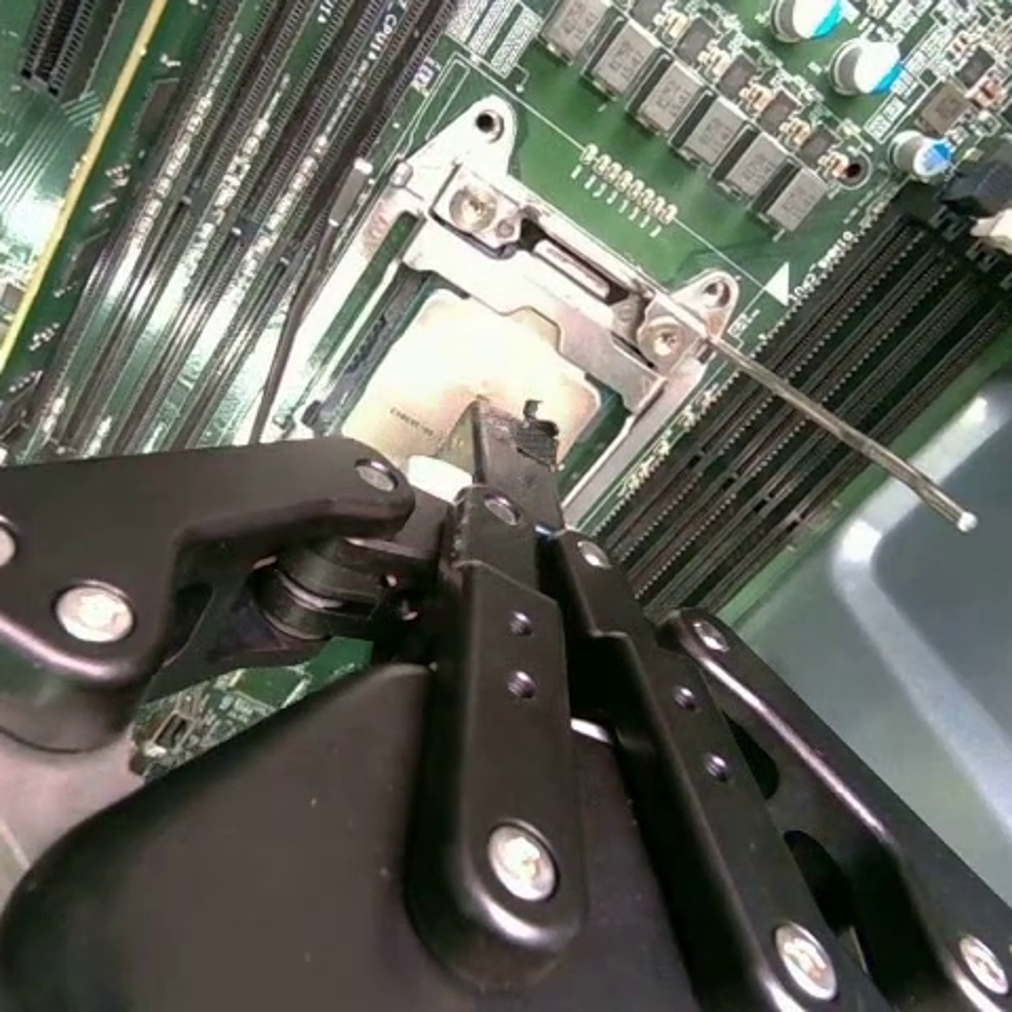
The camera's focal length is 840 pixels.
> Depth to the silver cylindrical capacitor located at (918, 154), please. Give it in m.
0.15 m
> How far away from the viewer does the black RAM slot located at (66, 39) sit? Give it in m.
0.13 m
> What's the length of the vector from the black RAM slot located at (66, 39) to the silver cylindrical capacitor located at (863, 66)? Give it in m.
0.13 m
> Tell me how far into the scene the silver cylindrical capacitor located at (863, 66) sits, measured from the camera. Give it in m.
0.14 m
